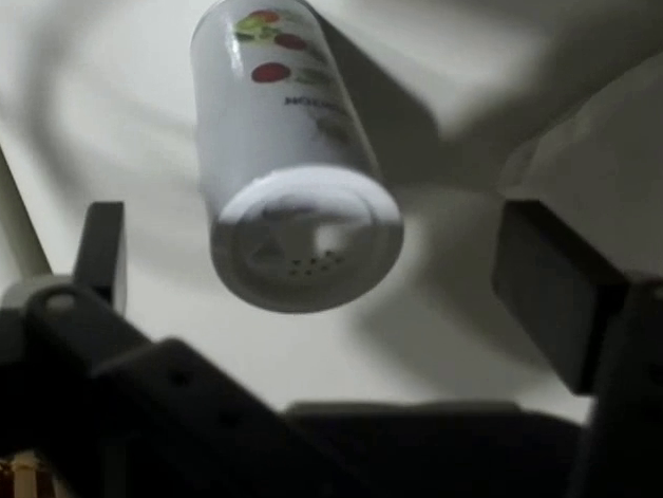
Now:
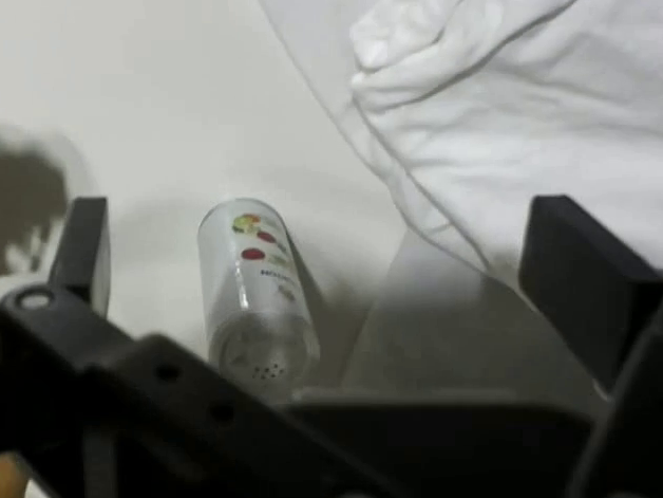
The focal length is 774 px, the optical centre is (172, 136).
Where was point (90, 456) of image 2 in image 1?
on the gripper
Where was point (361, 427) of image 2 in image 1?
on the gripper
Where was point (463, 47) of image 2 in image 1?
out of view
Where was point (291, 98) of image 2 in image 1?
hidden
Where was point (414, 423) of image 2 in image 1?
on the gripper
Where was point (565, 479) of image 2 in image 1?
on the gripper
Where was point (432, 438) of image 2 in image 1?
on the gripper
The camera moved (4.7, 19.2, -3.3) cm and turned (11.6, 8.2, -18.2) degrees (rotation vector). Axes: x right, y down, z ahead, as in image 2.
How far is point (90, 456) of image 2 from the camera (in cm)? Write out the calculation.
In image 1: it moves with the camera, so can't triangulate
Estimated depth ≈ 9.6 cm
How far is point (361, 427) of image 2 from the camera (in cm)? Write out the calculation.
In image 1: it moves with the camera, so can't triangulate
Estimated depth ≈ 9.3 cm
